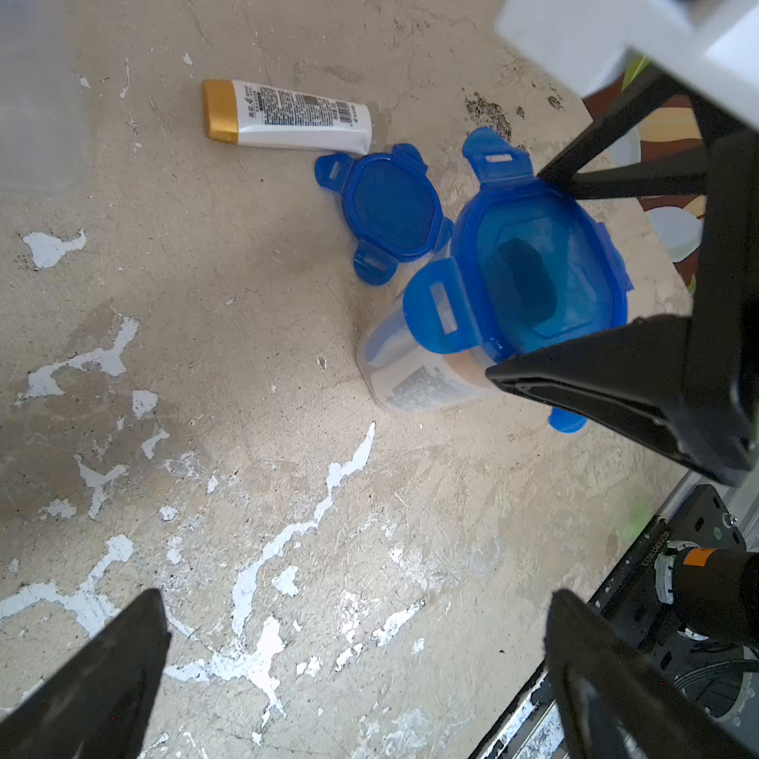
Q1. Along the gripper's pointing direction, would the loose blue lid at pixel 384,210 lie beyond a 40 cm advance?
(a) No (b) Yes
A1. a

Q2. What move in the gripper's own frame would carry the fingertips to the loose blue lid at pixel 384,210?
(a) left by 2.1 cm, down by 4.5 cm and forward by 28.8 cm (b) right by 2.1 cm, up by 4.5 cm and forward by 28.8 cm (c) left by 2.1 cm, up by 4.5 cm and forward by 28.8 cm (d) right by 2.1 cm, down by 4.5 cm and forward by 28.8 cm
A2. b

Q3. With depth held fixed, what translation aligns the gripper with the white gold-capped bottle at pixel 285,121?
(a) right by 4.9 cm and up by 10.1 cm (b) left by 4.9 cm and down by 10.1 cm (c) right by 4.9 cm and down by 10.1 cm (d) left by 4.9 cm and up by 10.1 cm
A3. d

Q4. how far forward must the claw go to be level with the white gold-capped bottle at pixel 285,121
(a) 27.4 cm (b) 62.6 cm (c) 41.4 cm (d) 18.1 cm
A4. a

